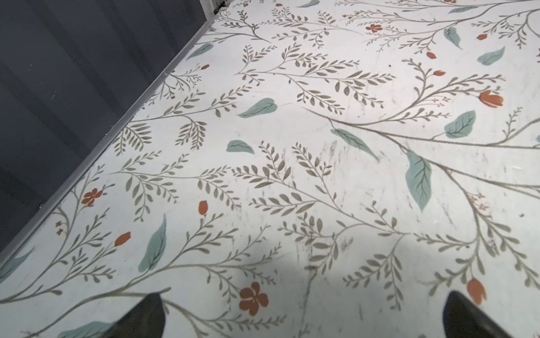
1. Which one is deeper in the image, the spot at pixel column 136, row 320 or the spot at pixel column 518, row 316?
the spot at pixel column 518, row 316
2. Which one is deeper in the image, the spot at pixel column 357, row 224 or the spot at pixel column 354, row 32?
the spot at pixel column 354, row 32
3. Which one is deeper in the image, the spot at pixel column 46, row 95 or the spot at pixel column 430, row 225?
the spot at pixel column 46, row 95
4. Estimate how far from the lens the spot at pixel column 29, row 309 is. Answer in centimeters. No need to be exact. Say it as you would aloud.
eighteen centimetres
